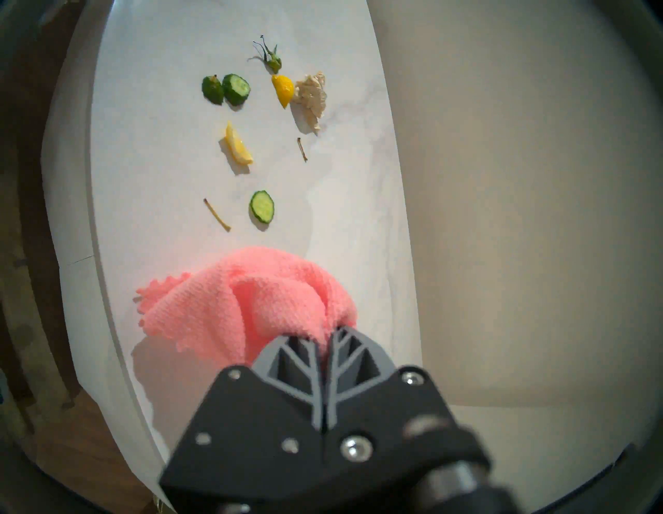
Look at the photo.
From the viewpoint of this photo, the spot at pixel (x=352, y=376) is 8 cm away.
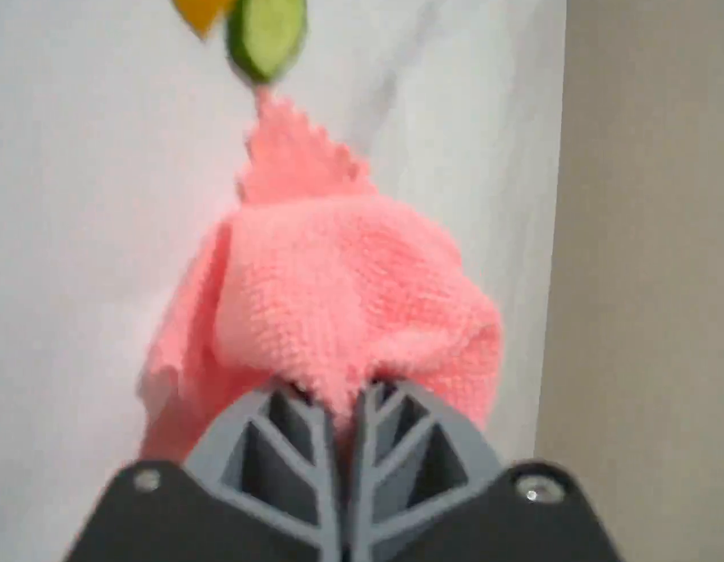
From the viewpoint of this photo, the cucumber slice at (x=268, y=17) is 12 cm away.
